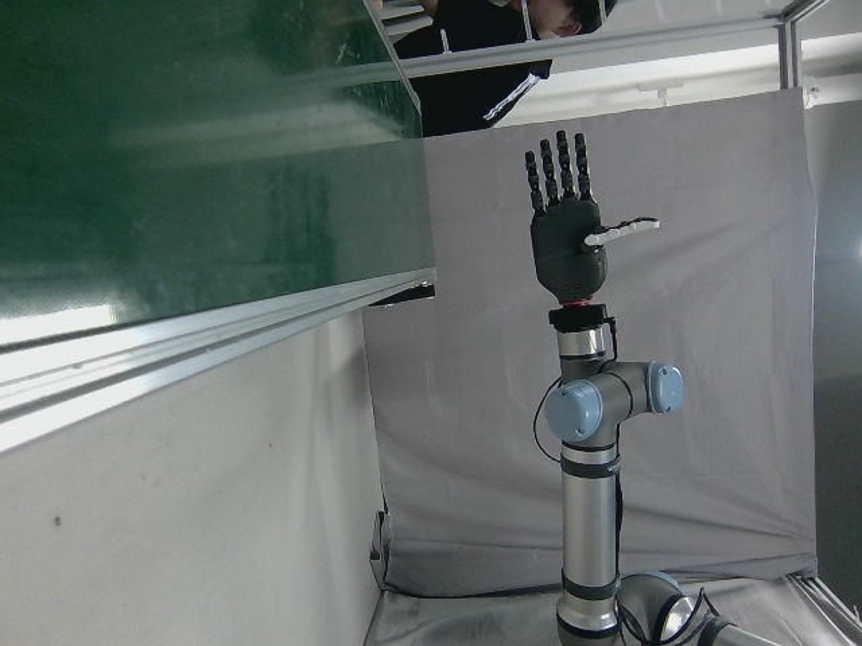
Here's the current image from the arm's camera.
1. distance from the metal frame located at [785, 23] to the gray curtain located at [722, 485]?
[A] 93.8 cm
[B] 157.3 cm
A
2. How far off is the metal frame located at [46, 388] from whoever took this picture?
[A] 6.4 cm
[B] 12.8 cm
B
